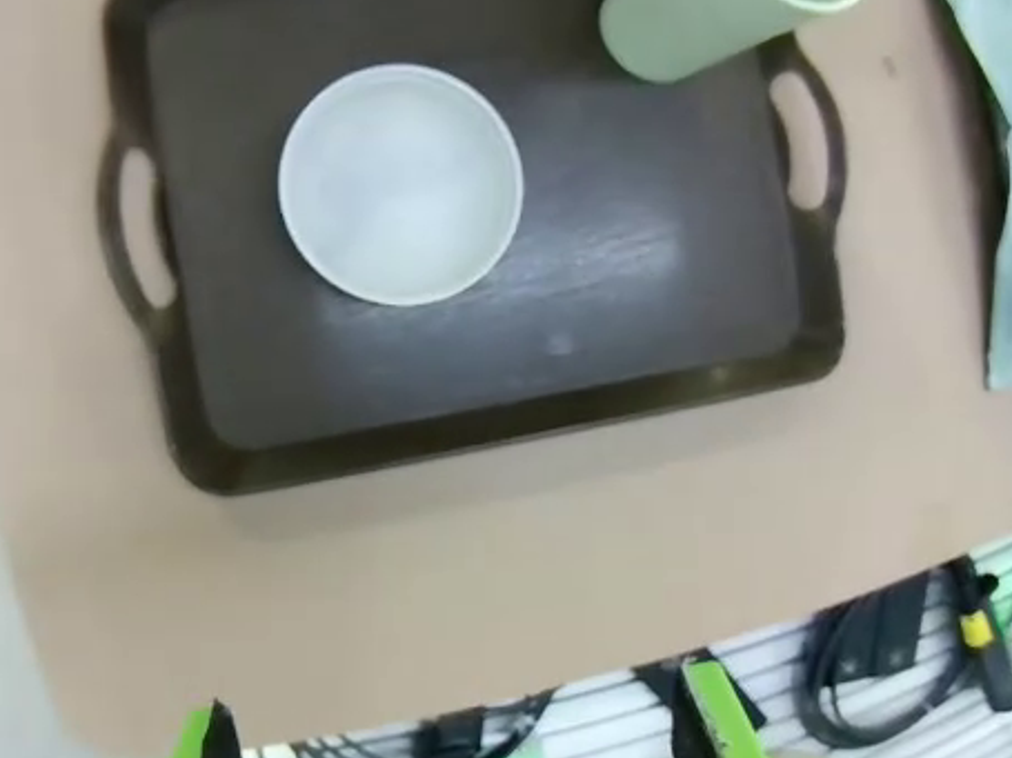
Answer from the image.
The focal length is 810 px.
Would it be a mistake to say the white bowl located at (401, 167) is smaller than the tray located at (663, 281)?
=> No
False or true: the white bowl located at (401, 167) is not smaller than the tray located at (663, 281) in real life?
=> False
